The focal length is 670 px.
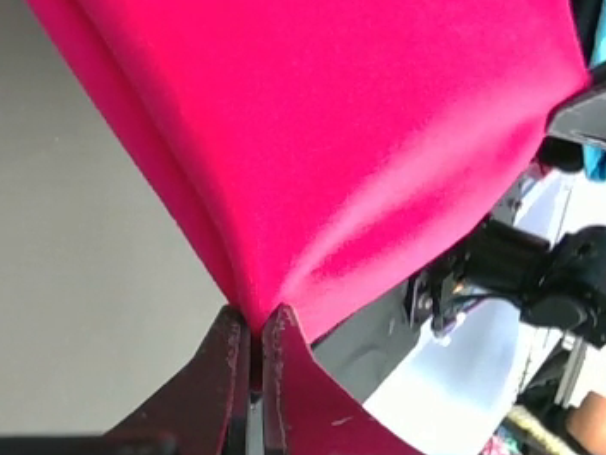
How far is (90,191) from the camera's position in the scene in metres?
0.25

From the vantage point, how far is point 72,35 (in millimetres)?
143

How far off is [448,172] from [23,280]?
0.15 meters

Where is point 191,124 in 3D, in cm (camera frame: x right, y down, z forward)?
(-2.4, -2.2, 14.1)

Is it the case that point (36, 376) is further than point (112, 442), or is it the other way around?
point (36, 376)

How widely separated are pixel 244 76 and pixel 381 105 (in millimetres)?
46

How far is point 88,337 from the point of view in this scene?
0.905ft

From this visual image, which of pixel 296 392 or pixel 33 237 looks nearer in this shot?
pixel 296 392

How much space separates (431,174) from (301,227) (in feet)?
0.20

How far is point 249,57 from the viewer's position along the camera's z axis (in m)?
0.16

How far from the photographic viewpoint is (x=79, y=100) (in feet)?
0.75

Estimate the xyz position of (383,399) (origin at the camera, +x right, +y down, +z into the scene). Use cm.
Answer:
(7.1, 15.3, 60.1)

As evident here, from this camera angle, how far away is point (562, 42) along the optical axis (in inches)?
10.44

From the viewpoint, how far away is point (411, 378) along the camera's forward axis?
2.099ft

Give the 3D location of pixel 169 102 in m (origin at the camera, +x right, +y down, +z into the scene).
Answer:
(-0.028, -0.027, 0.141)

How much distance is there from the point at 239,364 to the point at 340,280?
63mm

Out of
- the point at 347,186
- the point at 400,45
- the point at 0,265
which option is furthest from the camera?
the point at 0,265

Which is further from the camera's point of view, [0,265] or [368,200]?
[0,265]

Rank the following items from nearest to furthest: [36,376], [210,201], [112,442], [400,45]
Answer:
1. [112,442]
2. [210,201]
3. [400,45]
4. [36,376]

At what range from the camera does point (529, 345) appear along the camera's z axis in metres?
1.04

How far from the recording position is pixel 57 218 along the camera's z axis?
23.9cm

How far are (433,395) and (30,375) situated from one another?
54.2 cm

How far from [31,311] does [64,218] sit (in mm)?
38
